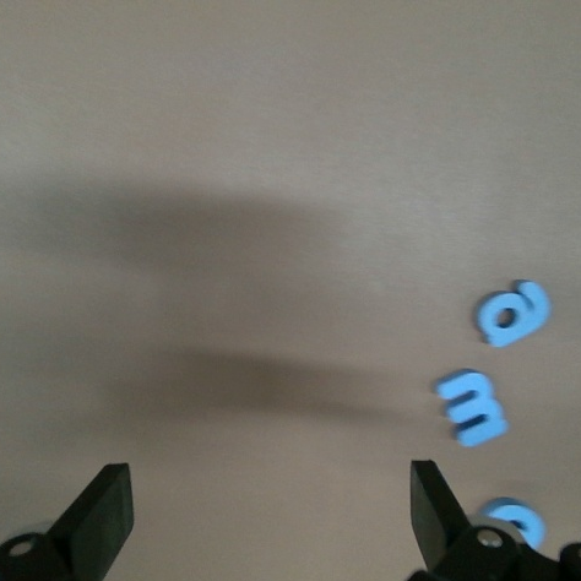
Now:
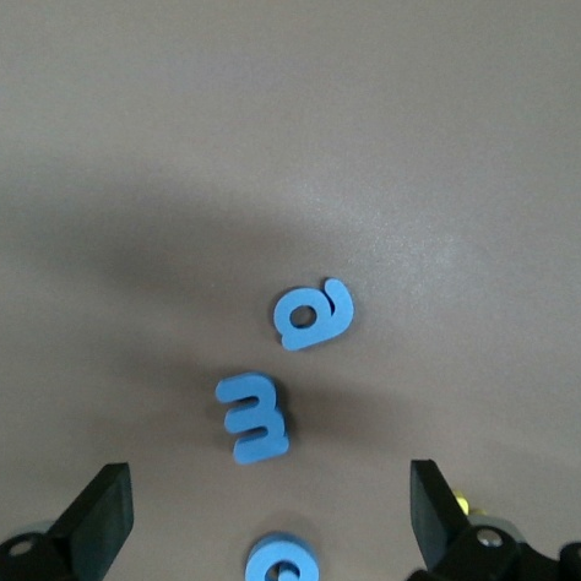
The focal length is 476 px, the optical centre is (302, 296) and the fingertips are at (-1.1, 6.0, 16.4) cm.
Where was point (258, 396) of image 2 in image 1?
[476, 390]
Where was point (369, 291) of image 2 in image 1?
[558, 287]
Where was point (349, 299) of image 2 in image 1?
[544, 297]
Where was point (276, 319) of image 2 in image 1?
[481, 322]
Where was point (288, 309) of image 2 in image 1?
[491, 312]
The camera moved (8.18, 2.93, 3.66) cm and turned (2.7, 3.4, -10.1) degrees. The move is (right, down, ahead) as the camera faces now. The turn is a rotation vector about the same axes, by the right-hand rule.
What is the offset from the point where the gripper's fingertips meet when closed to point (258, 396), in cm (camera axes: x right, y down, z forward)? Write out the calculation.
Same point in image 1: (476, 390)
Lens distortion: small
With the camera's turn undone = (476, 390) rotated by (-2.7, -3.4, 10.1) degrees = (426, 438)
Parallax in x = 426 - 258 = 168 px
Pixels from centre = 426 - 302 = 124 px
Depth = (focal length * move right - pixels from centre * move ahead) / parallax = (476 * 8.18 - 124 * 3.66) / 168 = (3893.68 - 453.84) / 168 = 3439.84 / 168 = 20.5 cm
Right of the camera = (x - centre x) * depth / focal length = (258 - 302) * 20.5 / 476 = -1.9 cm
Down from the camera = (y - centre y) * depth / focal length = (396 - 296) * 20.5 / 476 = 4.3 cm
Offset = (right, down, depth) - fingertips = (-1.9, 4.3, 20.5) - (-1.1, 6.0, 16.4) = (-0.8, -1.7, 4.1) cm
Between the fingers? no
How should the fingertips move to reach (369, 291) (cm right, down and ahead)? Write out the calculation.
Same point in image 1: (558, 287)
Lens distortion: small
With the camera's turn undone = (558, 287) rotated by (-2.7, -3.4, 10.1) degrees = (519, 351)
Parallax in x = 519 - 369 = 150 px
Pixels from centre = 519 - 302 = 217 px
Depth = (focal length * move right - pixels from centre * move ahead) / parallax = (476 * 8.18 - 217 * 3.66) / 150 = (3893.68 - 794.22) / 150 = 3099.46 / 150 = 20.7 cm
Right of the camera = (x - centre x) * depth / focal length = (369 - 302) * 20.7 / 476 = 2.9 cm
Down from the camera = (y - centre y) * depth / focal length = (291 - 296) * 20.7 / 476 = -0.2 cm
Offset = (right, down, depth) - fingertips = (2.9, -0.2, 20.7) - (-1.1, 6.0, 16.4) = (4.0, -6.2, 4.3) cm
Between the fingers? no
